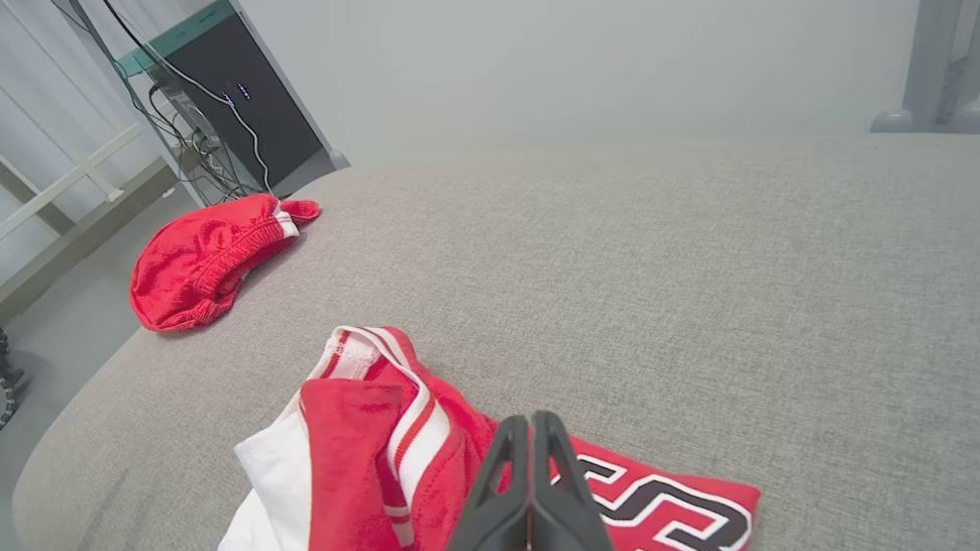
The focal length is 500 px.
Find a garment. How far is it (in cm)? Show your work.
Location: (203, 251)
Opposite edges: (142, 324), (266, 194)
Size in pixels = sqrt((266 - 142)^2 + (324 - 194)^2) = 180 px
Actual size: about 15.9 cm
Distance from the camera = focal length * actual size / size in pixels = 500 * 15.9 / 180 = 44.2 cm
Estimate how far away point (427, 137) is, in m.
0.90
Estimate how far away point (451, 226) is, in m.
0.39
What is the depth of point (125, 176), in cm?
205.5
